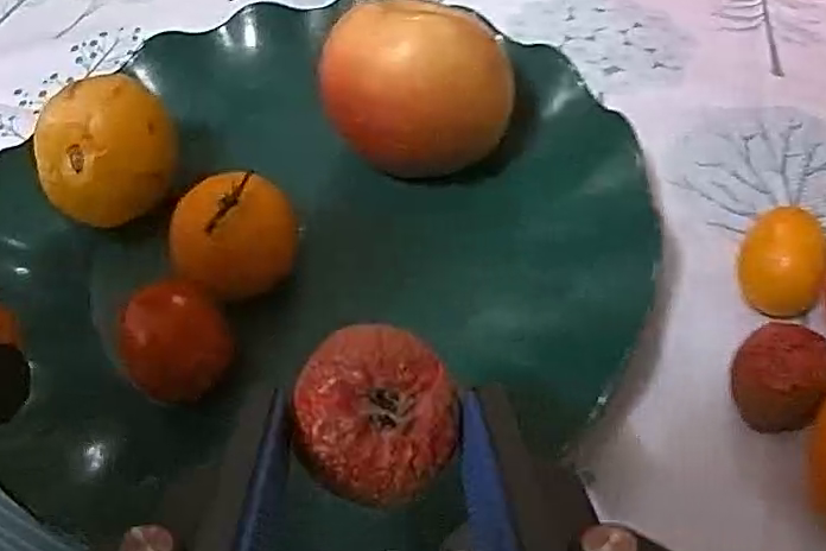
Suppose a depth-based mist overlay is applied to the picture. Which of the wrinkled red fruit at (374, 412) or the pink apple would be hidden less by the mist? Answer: the wrinkled red fruit
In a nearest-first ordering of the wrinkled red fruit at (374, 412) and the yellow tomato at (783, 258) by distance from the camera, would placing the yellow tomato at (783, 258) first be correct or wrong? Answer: wrong
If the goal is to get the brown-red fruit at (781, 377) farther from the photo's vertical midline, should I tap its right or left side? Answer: left
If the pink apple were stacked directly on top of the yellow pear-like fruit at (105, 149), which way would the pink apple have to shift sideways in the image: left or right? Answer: left
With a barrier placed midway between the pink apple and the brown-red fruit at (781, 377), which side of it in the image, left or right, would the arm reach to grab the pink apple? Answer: left
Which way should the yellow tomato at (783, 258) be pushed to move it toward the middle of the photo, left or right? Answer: left
